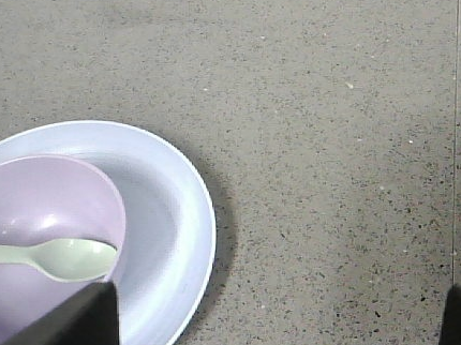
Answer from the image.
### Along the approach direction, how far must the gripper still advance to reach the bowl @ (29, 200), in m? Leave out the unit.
0.269

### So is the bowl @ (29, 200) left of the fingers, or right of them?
left

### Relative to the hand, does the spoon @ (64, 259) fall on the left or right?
left

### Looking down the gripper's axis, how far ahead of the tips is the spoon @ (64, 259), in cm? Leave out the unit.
22.3

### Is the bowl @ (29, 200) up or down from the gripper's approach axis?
down

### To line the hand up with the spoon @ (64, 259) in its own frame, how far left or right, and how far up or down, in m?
0.150 left, 0.104 down

